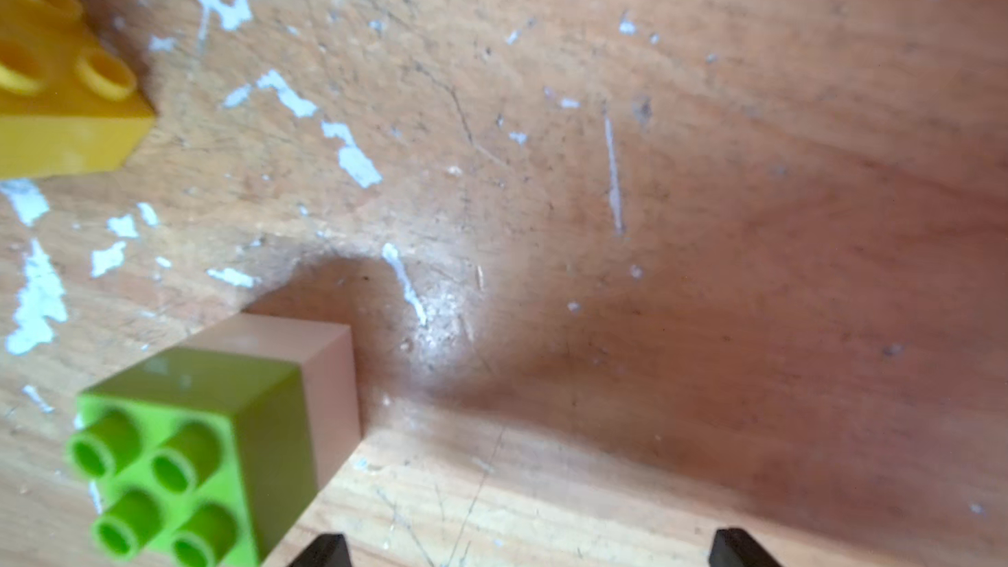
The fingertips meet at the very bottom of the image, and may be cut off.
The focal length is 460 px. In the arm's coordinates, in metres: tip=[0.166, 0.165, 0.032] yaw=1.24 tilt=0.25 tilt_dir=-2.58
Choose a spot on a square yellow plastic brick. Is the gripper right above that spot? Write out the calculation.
Square yellow plastic brick: at (10, 99)
Spot straight below the gripper: (549, 483)
Error right in the picture ≈ -0.092 m
Error up in the picture ≈ 0.083 m
Picture right, in the arm's axes = (cos(yaw), sin(yaw)) = (cos(1.24), sin(1.24)) = (0.325, 0.946)
Picture up, in the arm's axes = (-sin(yaw), cos(yaw)) = (-0.946, 0.325)
Move = error right * picture right + error up * picture up = -0.092 * (0.325, 0.946) + 0.083 * (-0.946, 0.325) = (-0.108, -0.060) m
New position = tip + move = (0.166, 0.165) + (-0.108, -0.060) = (0.058, 0.105) m
Length of the move = sqrt((-0.108)^2 + (-0.060)^2) = 0.124 m
Lined up (within 0.02 m)? 0.124 >= 0.02, so no
